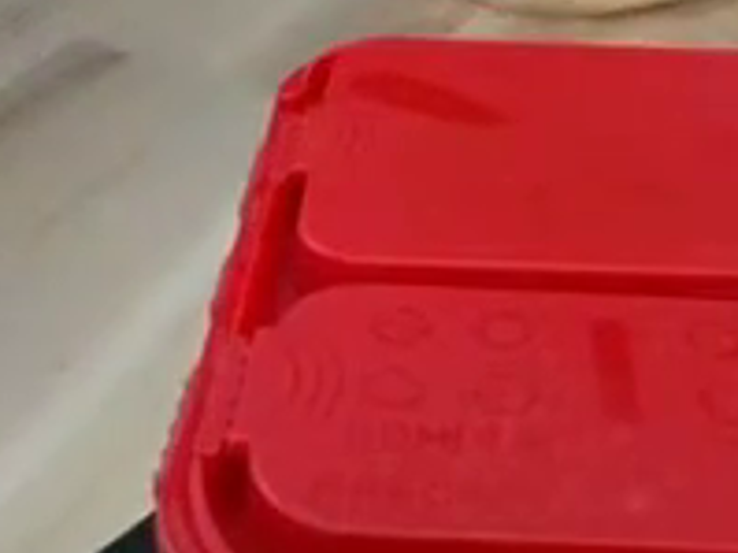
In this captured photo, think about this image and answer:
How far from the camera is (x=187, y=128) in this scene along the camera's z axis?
0.999 feet

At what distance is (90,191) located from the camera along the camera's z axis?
11.12 inches

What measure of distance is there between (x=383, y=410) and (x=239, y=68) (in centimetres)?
27.6

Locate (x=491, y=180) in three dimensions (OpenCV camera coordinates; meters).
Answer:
(0.008, -0.006, 0.074)

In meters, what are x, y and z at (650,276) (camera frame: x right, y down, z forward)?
(0.016, 0.000, 0.067)

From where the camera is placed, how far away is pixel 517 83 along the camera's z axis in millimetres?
85

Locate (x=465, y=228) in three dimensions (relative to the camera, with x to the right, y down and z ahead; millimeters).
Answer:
(6, -3, 70)

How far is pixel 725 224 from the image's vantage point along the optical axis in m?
0.070

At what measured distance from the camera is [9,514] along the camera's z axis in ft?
0.692

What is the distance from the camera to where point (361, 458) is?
58 mm

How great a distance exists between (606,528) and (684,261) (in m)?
0.019

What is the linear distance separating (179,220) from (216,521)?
0.222 metres

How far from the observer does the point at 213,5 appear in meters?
0.353

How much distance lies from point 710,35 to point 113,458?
0.227 meters

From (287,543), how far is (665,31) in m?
0.326

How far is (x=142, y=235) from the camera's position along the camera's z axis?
10.68 inches

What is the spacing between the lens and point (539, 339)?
63 mm
